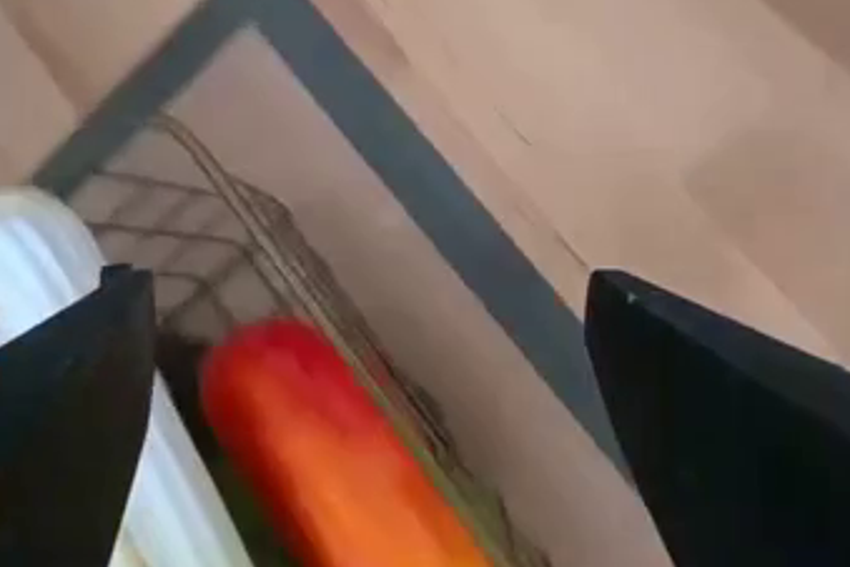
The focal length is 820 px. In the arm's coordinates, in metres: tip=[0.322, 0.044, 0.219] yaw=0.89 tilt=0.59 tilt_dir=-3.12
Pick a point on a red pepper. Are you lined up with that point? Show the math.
Red pepper: at (389, 553)
Spot straight below the gripper: (567, 252)
Error right in the image ≈ -0.042 m
Error up in the image ≈ -0.088 m
Image right, in the arm's axes = (cos(yaw), sin(yaw)) = (cos(0.89), sin(0.89)) = (0.629, 0.777)
Image up, in the arm's axes = (-sin(yaw), cos(yaw)) = (-0.777, 0.629)
Move = error right · image right + error up · image up = -0.042 · (0.629, 0.777) + (-0.088) · (-0.777, 0.629) = (0.042, -0.088) m
New position = tip + move = (0.322, 0.044) + (0.042, -0.088) = (0.364, -0.044) m
Length of the move = √(0.042² + (-0.088)²) = 0.098 m
Lined up (within 0.02 m)? 0.098 ≥ 0.02, so no
